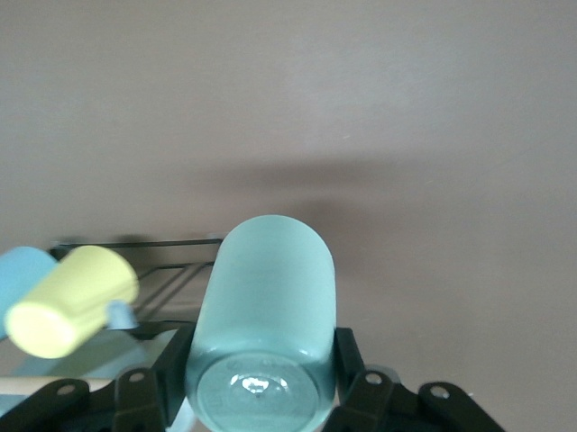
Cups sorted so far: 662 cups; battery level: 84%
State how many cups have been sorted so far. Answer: So far, 662 cups have been sorted.
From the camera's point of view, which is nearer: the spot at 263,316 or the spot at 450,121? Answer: the spot at 263,316
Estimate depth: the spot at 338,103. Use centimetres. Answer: about 35.2 centimetres
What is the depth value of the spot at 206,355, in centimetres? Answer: about 12.0 centimetres
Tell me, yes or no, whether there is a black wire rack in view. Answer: Yes, there is a black wire rack in view.
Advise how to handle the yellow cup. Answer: Grip its sides gently without squeezing.
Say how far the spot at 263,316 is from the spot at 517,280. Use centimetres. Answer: about 36.1 centimetres
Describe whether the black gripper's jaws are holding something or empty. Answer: The jaws are holding a translucent aqua cup.
